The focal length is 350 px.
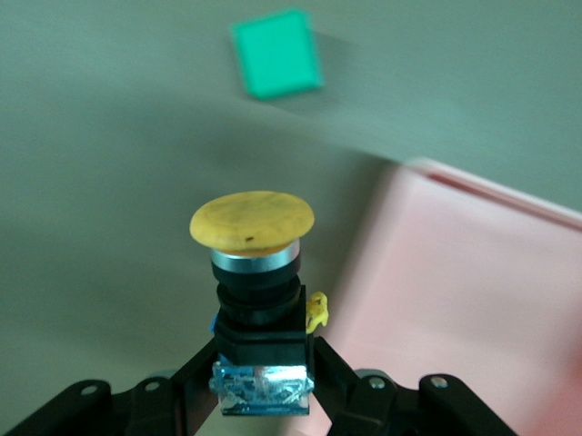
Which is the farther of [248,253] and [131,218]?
[131,218]

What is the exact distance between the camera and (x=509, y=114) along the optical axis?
0.280 meters

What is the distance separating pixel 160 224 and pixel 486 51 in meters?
0.315

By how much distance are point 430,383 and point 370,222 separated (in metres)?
0.215

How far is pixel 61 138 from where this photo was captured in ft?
1.065

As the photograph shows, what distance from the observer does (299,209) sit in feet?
0.368

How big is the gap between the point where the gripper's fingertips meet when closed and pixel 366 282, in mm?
181

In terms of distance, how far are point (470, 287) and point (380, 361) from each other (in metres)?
0.112

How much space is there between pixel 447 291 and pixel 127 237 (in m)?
0.308

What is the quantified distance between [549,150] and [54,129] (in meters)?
0.433

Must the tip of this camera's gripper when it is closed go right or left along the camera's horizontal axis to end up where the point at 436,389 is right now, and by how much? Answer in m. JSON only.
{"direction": "right", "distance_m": 0.053}

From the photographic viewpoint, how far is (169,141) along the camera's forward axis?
1.034ft

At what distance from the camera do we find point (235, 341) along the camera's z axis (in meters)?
0.116

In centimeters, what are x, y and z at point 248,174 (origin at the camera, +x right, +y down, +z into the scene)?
(-4.0, -4.0, 31.5)

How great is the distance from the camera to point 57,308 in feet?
1.219

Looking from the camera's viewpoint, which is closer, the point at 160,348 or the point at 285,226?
the point at 285,226

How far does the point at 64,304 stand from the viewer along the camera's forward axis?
14.54 inches

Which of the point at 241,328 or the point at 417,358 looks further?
the point at 417,358

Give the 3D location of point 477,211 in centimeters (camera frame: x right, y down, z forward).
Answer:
(15.9, -0.7, 30.0)

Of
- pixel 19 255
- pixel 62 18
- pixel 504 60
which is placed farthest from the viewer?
pixel 19 255

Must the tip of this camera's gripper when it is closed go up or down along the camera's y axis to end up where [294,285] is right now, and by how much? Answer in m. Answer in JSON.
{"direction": "up", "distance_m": 0.037}

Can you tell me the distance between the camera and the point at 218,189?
0.321 m

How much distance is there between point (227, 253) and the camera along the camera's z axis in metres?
0.104

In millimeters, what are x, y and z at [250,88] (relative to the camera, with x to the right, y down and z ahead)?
(-30, -93, 250)

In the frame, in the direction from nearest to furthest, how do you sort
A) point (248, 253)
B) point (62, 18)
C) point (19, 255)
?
point (248, 253)
point (62, 18)
point (19, 255)

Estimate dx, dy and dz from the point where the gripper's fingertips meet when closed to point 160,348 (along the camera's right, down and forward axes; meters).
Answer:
(-0.130, 0.077, 0.207)

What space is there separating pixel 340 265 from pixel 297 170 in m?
0.096
